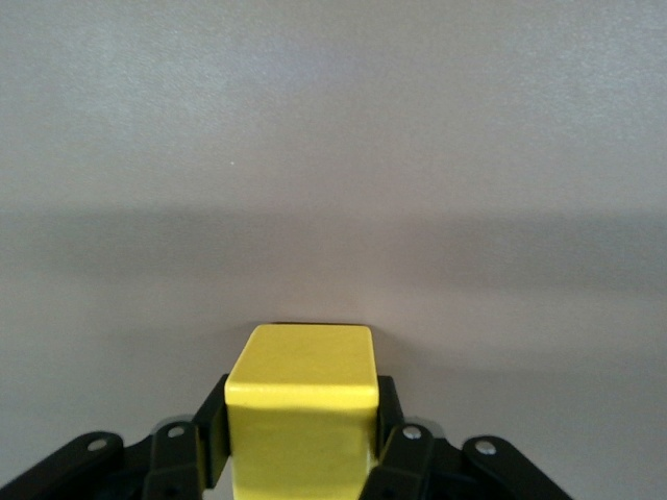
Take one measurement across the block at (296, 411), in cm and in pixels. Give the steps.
Actual size: about 4.8 cm
Edge pixels: (227, 411), (376, 411)
Size in pixels = 376 - 227 = 149 px
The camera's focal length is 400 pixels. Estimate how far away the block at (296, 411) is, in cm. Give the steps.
Distance from the camera = focal length * actual size / size in pixels = 400 * 4.8 / 149 = 12.9 cm
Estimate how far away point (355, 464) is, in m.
0.133
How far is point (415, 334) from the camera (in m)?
0.175
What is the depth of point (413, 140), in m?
0.156
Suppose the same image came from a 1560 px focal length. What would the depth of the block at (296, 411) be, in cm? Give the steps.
Distance from the camera = focal length * actual size / size in pixels = 1560 * 4.8 / 149 = 50.3 cm
